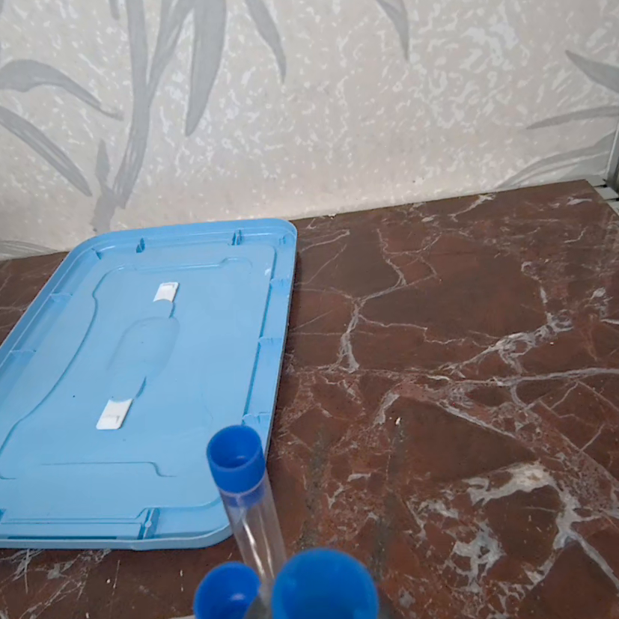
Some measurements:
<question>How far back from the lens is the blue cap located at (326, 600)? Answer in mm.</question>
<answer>80 mm</answer>
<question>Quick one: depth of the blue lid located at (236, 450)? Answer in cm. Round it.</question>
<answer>15 cm</answer>
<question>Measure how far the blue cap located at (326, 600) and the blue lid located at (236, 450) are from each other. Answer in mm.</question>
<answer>72 mm</answer>
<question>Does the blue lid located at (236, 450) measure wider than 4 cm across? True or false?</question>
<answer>False</answer>
